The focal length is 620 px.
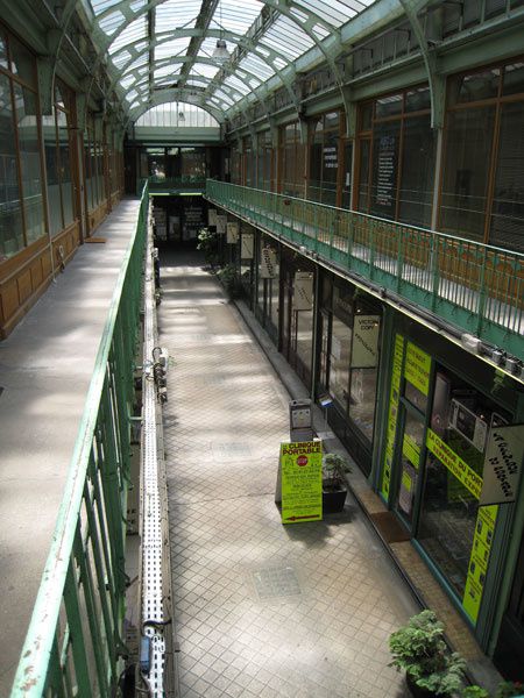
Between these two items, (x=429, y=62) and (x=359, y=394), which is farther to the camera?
(x=359, y=394)

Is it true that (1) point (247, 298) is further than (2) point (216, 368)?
Yes

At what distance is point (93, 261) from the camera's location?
1255 centimetres

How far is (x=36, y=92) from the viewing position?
10.0 metres

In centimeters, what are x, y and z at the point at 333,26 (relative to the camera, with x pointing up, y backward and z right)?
(796, -1520, 176)

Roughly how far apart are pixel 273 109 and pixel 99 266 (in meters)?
16.2

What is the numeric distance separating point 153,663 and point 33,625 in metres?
1.45

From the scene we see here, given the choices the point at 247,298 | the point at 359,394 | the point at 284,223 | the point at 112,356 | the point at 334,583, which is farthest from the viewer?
the point at 247,298

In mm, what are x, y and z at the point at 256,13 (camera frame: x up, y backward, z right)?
(10546, -19375, -164)

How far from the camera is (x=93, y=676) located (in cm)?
206

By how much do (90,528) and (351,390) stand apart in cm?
1131

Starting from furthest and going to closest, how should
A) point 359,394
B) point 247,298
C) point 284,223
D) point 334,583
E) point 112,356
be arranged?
1. point 247,298
2. point 284,223
3. point 359,394
4. point 334,583
5. point 112,356

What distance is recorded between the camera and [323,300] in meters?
15.0

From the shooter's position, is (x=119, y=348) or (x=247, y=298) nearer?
(x=119, y=348)

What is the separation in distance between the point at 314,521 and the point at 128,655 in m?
8.89

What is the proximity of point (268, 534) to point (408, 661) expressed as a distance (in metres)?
3.78

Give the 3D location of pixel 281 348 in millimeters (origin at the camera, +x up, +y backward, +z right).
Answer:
(19, -20391, 635)

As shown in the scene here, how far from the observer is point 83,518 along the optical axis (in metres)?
2.22

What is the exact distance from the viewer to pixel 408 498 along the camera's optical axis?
10219 mm

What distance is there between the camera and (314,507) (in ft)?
35.6

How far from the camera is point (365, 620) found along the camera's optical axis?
8.57 meters

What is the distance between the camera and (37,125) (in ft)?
32.8

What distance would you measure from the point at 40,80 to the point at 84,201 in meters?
5.69
